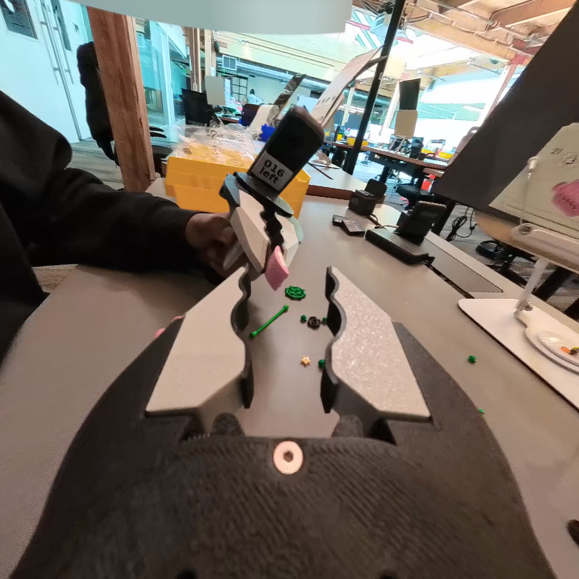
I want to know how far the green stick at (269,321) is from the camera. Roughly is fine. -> It's 28 cm away.
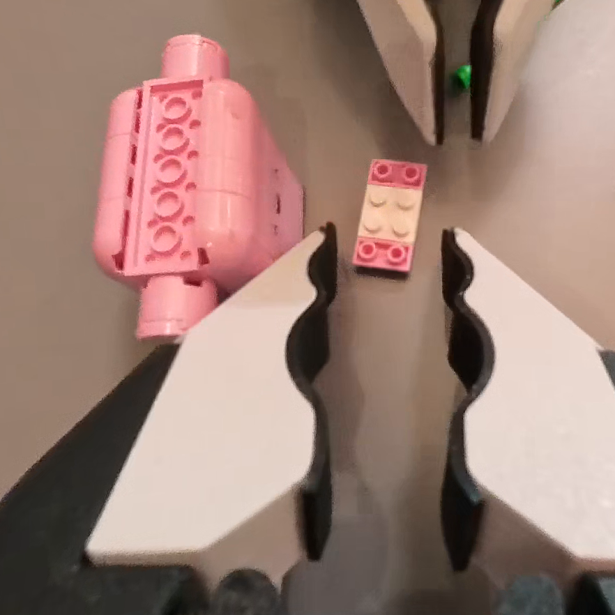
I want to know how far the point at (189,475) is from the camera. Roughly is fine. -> It's 8 cm away.
